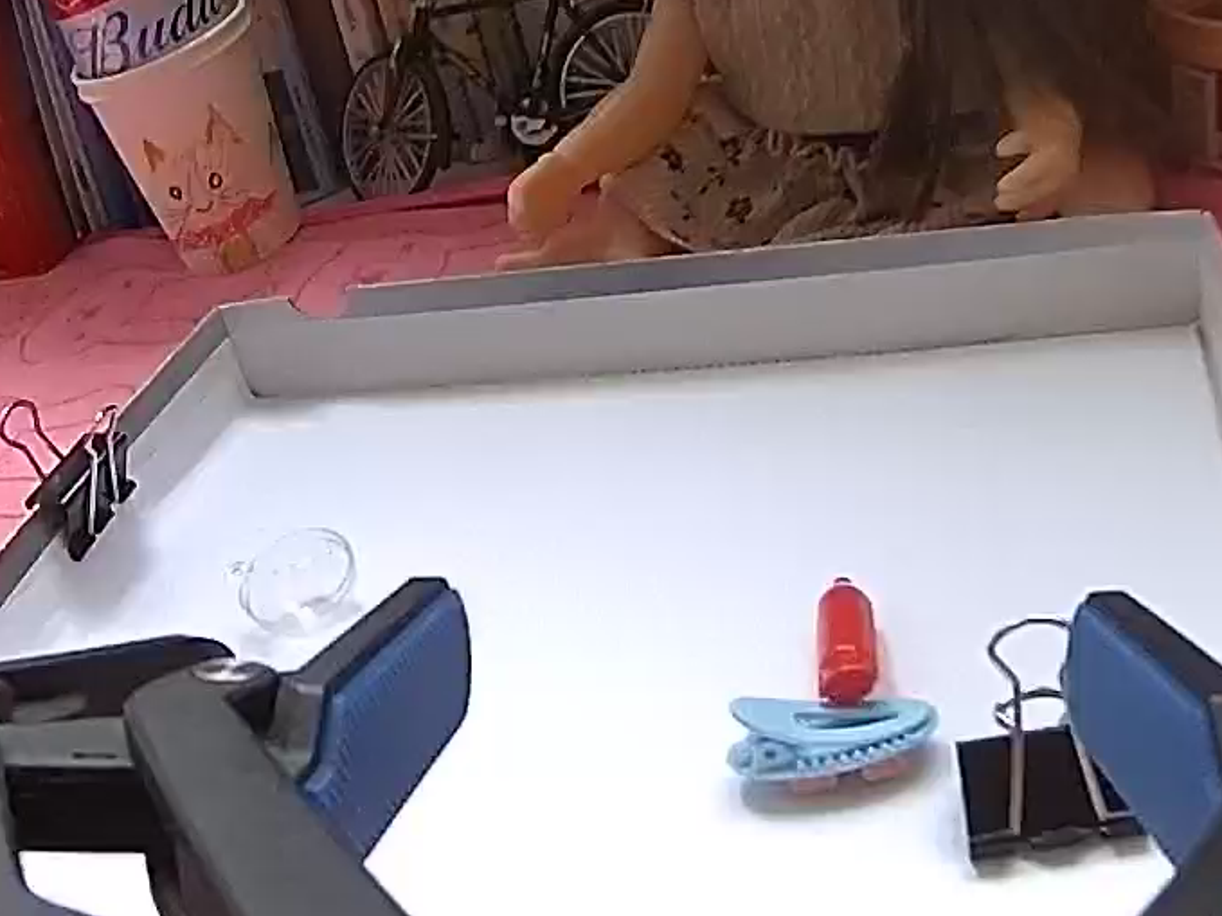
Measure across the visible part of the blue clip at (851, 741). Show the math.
Real span ≈ 3.5 cm
Edge pixels: (736, 741), (924, 741)
Apparent span = 924 - 736 = 188 px
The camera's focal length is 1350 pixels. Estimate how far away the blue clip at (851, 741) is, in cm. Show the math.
Depth = focal length * real span / apparent span = 1350 * 3.5 / 188 = 25.1 cm
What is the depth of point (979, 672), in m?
0.26
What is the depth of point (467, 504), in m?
0.34
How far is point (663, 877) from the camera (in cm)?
22.7
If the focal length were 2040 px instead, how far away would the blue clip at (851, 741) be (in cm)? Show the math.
Depth = focal length * real span / apparent span = 2040 * 3.5 / 188 = 38.0 cm
